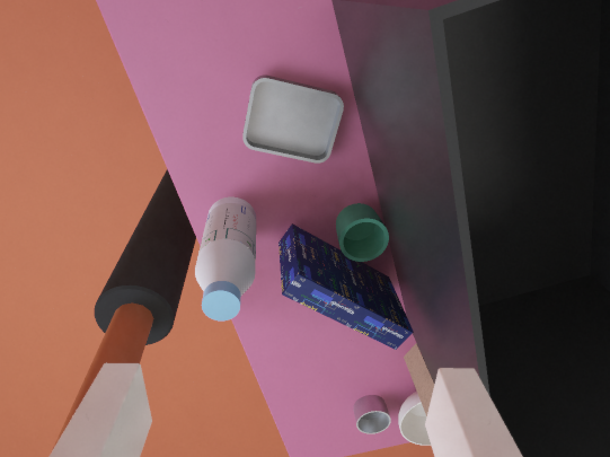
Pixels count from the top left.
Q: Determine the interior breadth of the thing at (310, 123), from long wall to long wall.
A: 0.061m
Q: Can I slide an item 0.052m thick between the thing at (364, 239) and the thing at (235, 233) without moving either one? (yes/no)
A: Yes
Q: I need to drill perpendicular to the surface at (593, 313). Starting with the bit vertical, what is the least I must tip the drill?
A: 90°
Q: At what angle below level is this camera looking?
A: 61°
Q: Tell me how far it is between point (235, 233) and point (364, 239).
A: 0.161m
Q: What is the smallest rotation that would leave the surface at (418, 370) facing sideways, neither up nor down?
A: 0°
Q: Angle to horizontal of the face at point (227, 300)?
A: 0°
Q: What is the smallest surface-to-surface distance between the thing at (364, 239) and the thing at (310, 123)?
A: 0.063m
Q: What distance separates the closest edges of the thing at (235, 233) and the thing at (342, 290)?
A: 0.032m
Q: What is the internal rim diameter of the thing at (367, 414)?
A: 0.045m
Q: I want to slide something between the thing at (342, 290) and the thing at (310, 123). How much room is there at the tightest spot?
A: 0.077m
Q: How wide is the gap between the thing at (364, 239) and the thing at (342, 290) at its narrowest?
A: 0.012m
